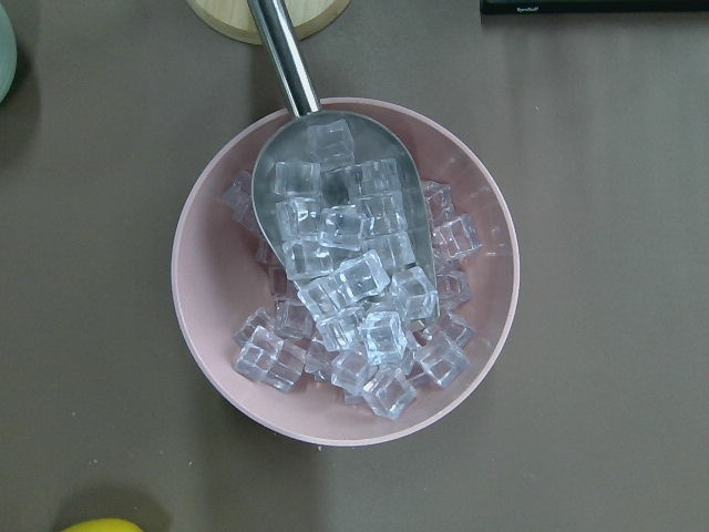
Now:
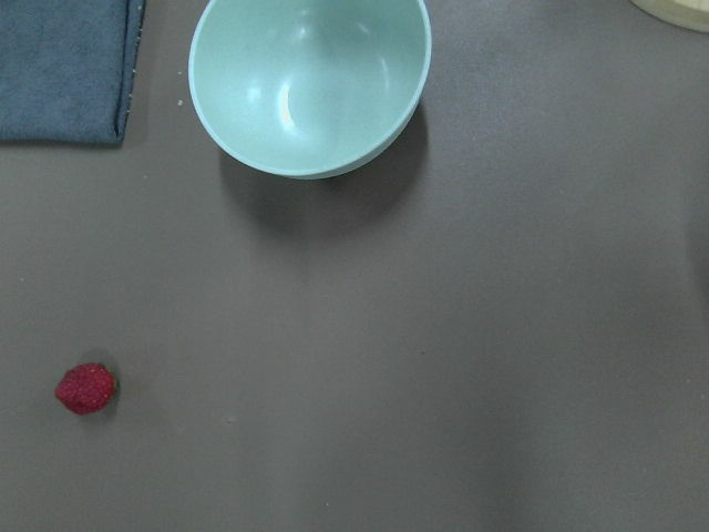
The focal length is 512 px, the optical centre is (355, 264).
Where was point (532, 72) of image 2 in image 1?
[118, 62]
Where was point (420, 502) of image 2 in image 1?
[18, 380]
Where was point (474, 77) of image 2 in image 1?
[77, 62]
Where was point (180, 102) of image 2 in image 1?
out of view
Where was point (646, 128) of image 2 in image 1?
[193, 111]
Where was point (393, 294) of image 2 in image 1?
[7, 228]
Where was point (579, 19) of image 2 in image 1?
[155, 23]
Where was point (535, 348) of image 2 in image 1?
[105, 270]
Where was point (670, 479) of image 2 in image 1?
[186, 359]
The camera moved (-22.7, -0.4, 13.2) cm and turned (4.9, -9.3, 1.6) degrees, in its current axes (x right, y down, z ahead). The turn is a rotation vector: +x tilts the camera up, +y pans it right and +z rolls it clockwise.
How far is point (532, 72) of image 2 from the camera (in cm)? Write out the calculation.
Match in image 1: (118, 62)
Lens distortion: small
Without the rotation = (118, 62) rotated by (-4.9, 9.3, -1.6) degrees = (213, 126)
Parallax in x = 213 - 532 = -319 px
Pixels from centre = 213 - 355 = -142 px
Depth = (focal length × move right - pixels from centre × move ahead) / parallax = (512 × (-22.7) - (-142) × 13.2) / (-319) = (-11622.4 - (-1874.4)) / (-319) = -9748 / (-319) = 30.6 cm
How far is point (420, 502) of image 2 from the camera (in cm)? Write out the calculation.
Match in image 1: (18, 380)
Lens distortion: small
Without the rotation = (18, 380) rotated by (-4.9, 9.3, -1.6) degrees = (124, 423)
Parallax in x = 124 - 420 = -296 px
Pixels from centre = 124 - 355 = -231 px
Depth = (focal length × move right - pixels from centre × move ahead) / parallax = (512 × (-22.7) - (-231) × 13.2) / (-296) = (-11622.4 - (-3049.2)) / (-296) = -8573.2 / (-296) = 29.0 cm
